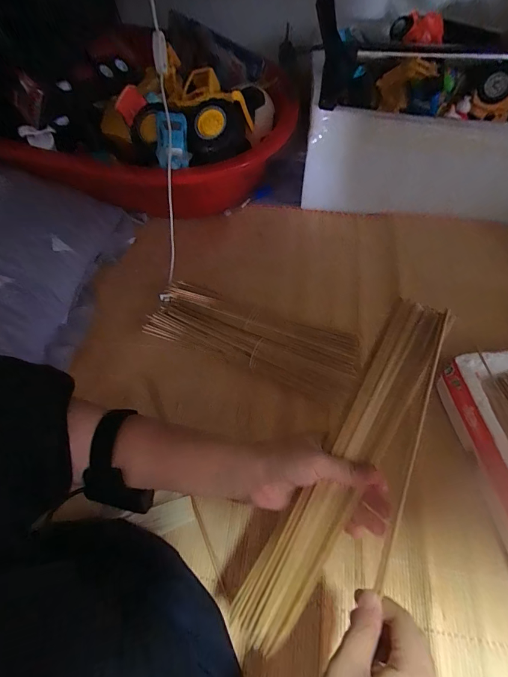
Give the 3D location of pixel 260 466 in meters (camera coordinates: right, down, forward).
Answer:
(0.006, 0.115, 0.315)

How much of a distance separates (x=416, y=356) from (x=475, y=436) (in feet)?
0.70

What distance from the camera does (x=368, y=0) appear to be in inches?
30.57

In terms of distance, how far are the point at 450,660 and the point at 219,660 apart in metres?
0.24

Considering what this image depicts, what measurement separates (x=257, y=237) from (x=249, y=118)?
0.23m

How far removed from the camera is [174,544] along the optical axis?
0.46m

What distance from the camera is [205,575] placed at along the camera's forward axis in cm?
43.7

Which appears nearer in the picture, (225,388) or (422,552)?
(422,552)

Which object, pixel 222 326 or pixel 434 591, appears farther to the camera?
pixel 222 326

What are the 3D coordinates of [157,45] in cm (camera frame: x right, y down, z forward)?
(-14.7, -44.6, 53.1)

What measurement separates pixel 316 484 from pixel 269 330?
316mm

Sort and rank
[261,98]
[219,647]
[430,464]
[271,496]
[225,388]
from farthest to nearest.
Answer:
1. [261,98]
2. [225,388]
3. [430,464]
4. [219,647]
5. [271,496]

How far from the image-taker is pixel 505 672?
0.36m

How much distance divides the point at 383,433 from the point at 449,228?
0.60 meters

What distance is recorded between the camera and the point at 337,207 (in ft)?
2.56

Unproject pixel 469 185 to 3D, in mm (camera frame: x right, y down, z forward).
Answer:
(433, -307, 698)

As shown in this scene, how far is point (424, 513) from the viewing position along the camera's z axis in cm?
43.9

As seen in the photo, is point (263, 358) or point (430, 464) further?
point (263, 358)

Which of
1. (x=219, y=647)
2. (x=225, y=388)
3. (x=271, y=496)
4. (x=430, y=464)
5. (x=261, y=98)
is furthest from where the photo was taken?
(x=261, y=98)

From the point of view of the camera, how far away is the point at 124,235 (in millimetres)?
765

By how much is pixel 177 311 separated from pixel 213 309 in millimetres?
66

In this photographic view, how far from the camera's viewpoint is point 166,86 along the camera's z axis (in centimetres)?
65.4

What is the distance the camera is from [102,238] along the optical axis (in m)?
0.74
